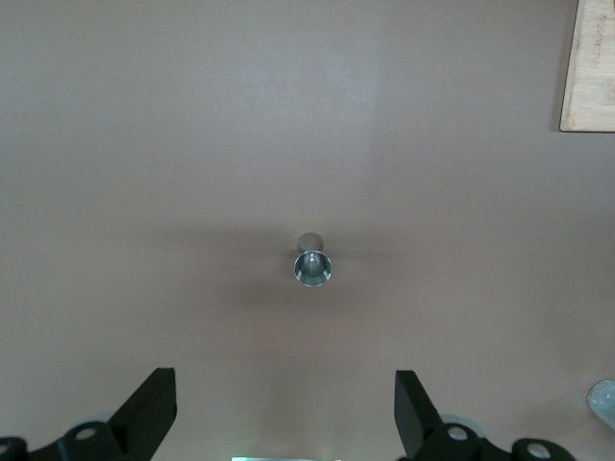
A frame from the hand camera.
<question>Depth estimate for the surface at (129, 179), please.
A. 54.7 cm
B. 35.4 cm</question>
<answer>A. 54.7 cm</answer>
<question>Can you tell me which is farther away, the surface at (25, 264) or the surface at (540, 417)?
A. the surface at (540, 417)
B. the surface at (25, 264)</question>
<answer>A. the surface at (540, 417)</answer>
<question>From this vantage point, how far off is the surface at (466, 230)?
A. 32.0 cm
B. 58.9 cm</question>
<answer>B. 58.9 cm</answer>
<question>What's the camera depth reading for the surface at (546, 77)?
A. 90.0 cm
B. 32.1 cm
C. 53.7 cm
D. 150.8 cm</question>
<answer>C. 53.7 cm</answer>
<question>how far apart the surface at (25, 264) and the surface at (149, 343)
A. 22.4 cm
B. 34.8 cm
C. 54.2 cm
D. 14.4 cm</question>
<answer>A. 22.4 cm</answer>
